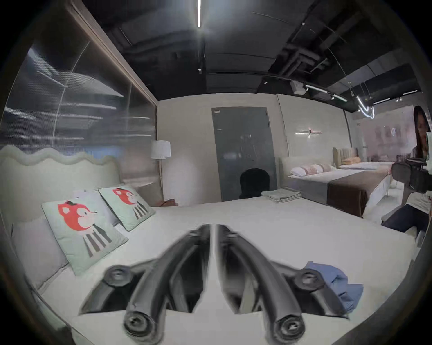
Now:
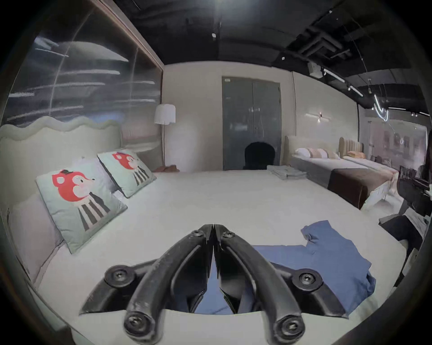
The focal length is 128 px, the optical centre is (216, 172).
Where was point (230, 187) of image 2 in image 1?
[225, 216]
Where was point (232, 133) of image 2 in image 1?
[226, 163]
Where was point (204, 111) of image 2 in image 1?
[198, 145]
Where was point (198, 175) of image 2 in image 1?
[194, 208]
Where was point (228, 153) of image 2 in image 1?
[225, 183]
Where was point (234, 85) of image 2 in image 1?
[224, 116]
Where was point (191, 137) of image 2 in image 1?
[188, 170]
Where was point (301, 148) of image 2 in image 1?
[295, 167]
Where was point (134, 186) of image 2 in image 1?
[134, 220]
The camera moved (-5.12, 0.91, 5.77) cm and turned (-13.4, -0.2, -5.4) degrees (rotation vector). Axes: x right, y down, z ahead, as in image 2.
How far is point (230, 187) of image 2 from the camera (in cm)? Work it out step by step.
Same point in image 1: (225, 216)
Lens distortion: small
Without the rotation = (225, 216) rotated by (13.4, 0.2, 5.4) degrees = (222, 185)
Disparity in x = 222 − 230 = -8 px, too small to triangulate
Depth by eye ≈ 89.6 cm
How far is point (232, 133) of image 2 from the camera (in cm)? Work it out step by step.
Same point in image 1: (226, 163)
Lens distortion: small
Without the rotation = (226, 163) rotated by (13.4, 0.2, 5.4) degrees = (229, 133)
Disparity in x = 229 − 232 = -3 px, too small to triangulate
Depth by eye ≈ 274.1 cm
